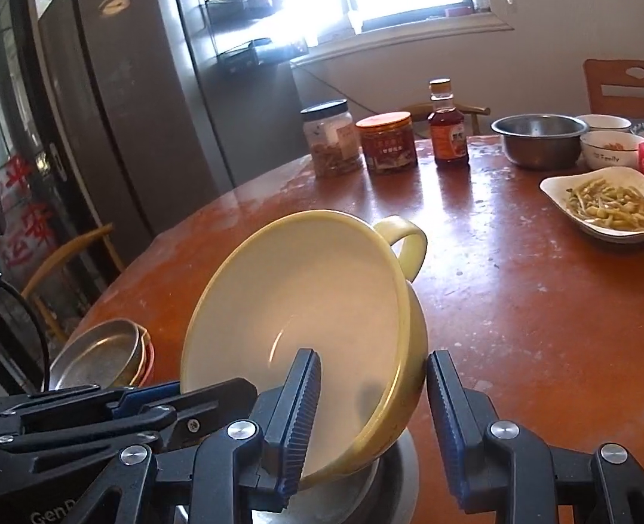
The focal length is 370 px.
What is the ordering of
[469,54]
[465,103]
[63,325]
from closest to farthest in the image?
1. [469,54]
2. [465,103]
3. [63,325]

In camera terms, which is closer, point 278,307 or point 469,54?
point 278,307

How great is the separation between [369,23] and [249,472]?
1.62 m

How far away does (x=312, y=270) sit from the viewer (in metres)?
0.17

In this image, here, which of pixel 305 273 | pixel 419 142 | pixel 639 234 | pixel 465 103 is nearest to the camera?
pixel 305 273

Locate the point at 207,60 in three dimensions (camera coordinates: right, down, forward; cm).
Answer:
(-38.9, -64.0, 102.1)

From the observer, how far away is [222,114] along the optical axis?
43.80 inches

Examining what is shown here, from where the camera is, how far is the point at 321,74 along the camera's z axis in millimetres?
1432

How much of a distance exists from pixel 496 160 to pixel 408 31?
0.95 meters

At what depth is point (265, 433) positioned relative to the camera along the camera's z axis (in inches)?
3.21

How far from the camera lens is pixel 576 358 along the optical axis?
0.706 feet

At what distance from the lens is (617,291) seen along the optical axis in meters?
0.25

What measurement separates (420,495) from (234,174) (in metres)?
1.15

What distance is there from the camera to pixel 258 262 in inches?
7.03

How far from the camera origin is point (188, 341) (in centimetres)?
16.7

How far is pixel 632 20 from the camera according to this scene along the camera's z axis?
76.1 centimetres

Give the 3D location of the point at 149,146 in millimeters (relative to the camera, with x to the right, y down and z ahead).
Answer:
(-611, -394, 1140)

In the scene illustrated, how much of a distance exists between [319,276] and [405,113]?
55.8 cm

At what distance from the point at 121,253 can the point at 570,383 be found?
1849mm

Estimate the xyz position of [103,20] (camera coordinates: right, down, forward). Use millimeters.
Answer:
(-811, -833, 921)

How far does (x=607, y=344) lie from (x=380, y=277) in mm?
209

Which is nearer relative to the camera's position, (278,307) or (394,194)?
(278,307)

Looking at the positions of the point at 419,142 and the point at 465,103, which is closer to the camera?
the point at 419,142
